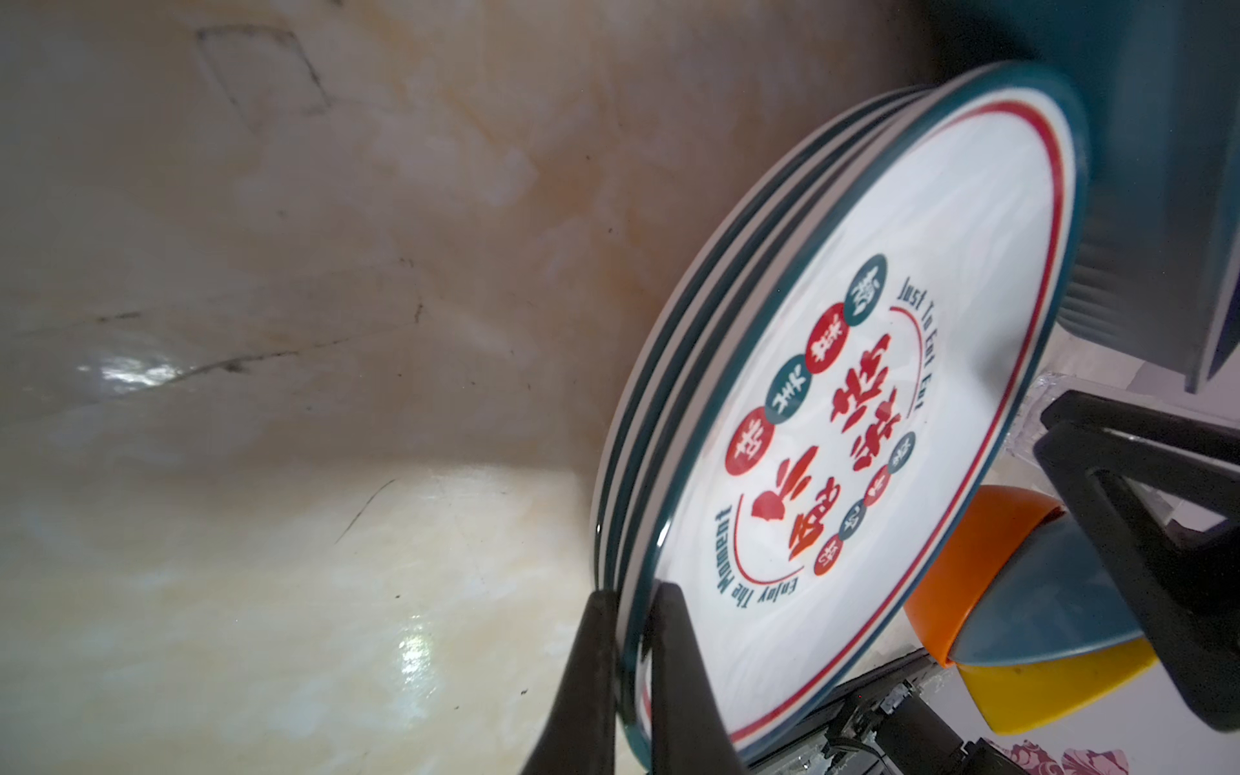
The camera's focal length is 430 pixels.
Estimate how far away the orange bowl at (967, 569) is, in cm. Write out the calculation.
Physical size ≈ 10.0 cm
Opposite edges: (920, 640), (1027, 490)
Size in pixels = sqrt((1027 - 920)^2 + (640 - 490)^2) = 184 px
Distance from the camera = focal length * physical size / size in pixels = 430 * 10.0 / 184 = 23.4 cm
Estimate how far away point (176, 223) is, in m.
0.065
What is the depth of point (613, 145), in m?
0.094
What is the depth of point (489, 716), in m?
0.149
